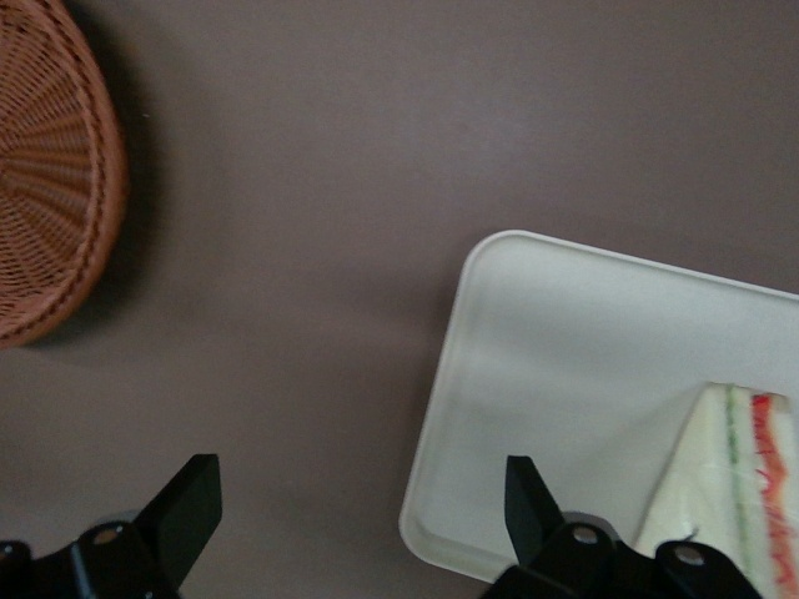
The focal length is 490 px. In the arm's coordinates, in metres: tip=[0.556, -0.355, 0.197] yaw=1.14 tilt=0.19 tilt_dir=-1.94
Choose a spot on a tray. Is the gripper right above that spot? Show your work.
Tray: at (562, 351)
Where the gripper would land: (435, 331)
Gap right in the picture ≈ 0.089 m
Gap up in the picture ≈ -0.011 m
Picture right, in the arm's axes = (cos(yaw), sin(yaw)) = (cos(1.14), sin(1.14)) = (0.418, 0.909)
Picture up, in the arm's axes = (-sin(yaw), cos(yaw)) = (-0.909, 0.418)
Move = gap right × picture right + gap up × picture up = 0.089 × (0.418, 0.909) + (-0.011) × (-0.909, 0.418) = (0.047, 0.076) m
Goal = tip + move = (0.556, -0.355) + (0.047, 0.076) = (0.603, -0.279) m
Distance to move = √(0.047² + 0.076²) = 0.089 m
Lined up (within 0.02 m)? 0.089 ≥ 0.02, so no
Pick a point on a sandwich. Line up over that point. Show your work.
Sandwich: at (730, 487)
Where the gripper would land: (435, 331)
Gap right in the picture ≈ 0.196 m
Gap up in the picture ≈ -0.093 m
Picture right, in the arm's axes = (cos(yaw), sin(yaw)) = (cos(1.14), sin(1.14)) = (0.418, 0.909)
Picture up, in the arm's axes = (-sin(yaw), cos(yaw)) = (-0.909, 0.418)
Move = gap right × picture right + gap up × picture up = 0.196 × (0.418, 0.909) + (-0.093) × (-0.909, 0.418) = (0.166, 0.139) m
Goal = tip + move = (0.556, -0.355) + (0.166, 0.139) = (0.722, -0.216) m
Distance to move = √(0.166² + 0.139²) = 0.217 m
Lined up before moving (within 0.02 m)? 0.217 ≥ 0.02, so no
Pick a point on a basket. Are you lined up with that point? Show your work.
Basket: at (51, 187)
Where the gripper would land: (435, 331)
Gap right in the picture ≈ -0.296 m
Gap up in the picture ≈ 0.107 m
Picture right, in the arm's axes = (cos(yaw), sin(yaw)) = (cos(1.14), sin(1.14)) = (0.418, 0.909)
Picture up, in the arm's axes = (-sin(yaw), cos(yaw)) = (-0.909, 0.418)
Move = gap right × picture right + gap up × picture up = -0.296 × (0.418, 0.909) + 0.107 × (-0.909, 0.418) = (-0.221, -0.224) m
Goal = tip + move = (0.556, -0.355) + (-0.221, -0.224) = (0.335, -0.579) m
Distance to move = √((-0.221)² + (-0.224)²) = 0.315 m
Lined up (within 0.02 m)? 0.315 ≥ 0.02, so no
